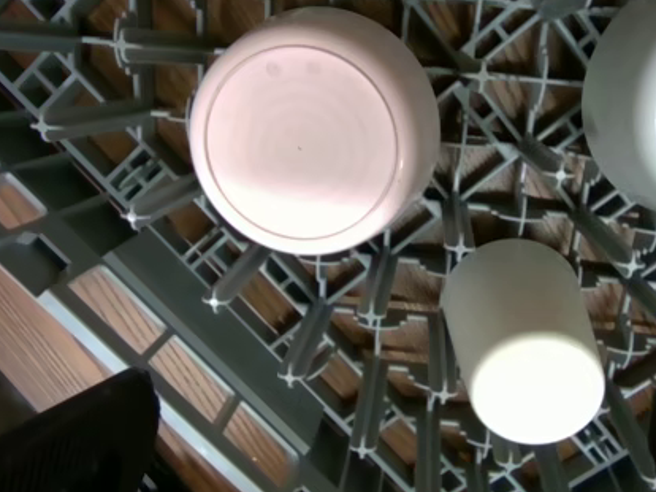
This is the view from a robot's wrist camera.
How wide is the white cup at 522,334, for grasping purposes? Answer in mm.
I'd estimate 60 mm.
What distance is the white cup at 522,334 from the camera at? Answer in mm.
The camera is 211 mm from the white cup at 522,334.
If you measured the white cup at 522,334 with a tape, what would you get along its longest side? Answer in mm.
Around 100 mm long.
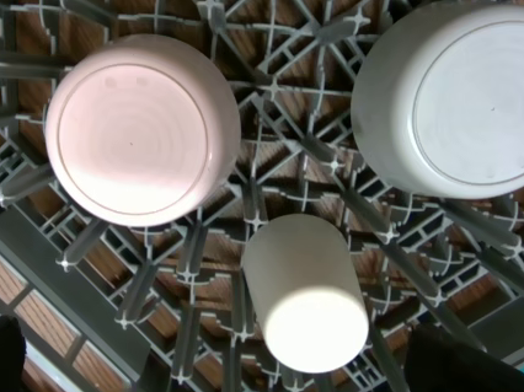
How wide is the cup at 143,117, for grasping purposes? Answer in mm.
I'd estimate 109 mm.
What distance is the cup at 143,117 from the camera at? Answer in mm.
The camera is 206 mm from the cup at 143,117.
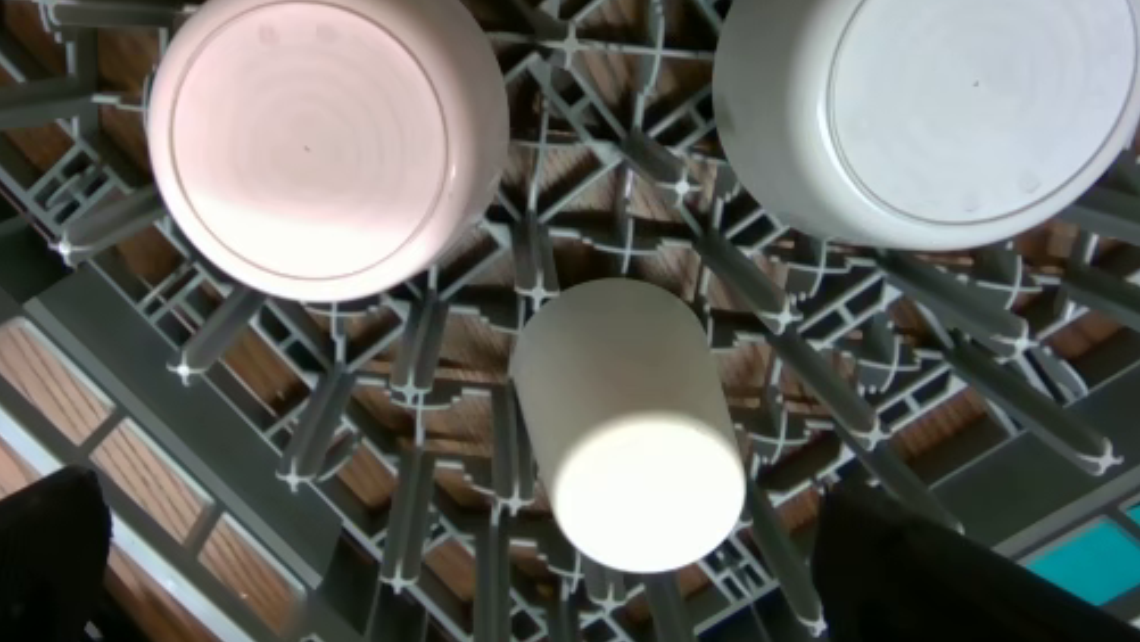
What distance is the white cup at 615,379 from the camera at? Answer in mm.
The camera is 225 mm from the white cup at 615,379.
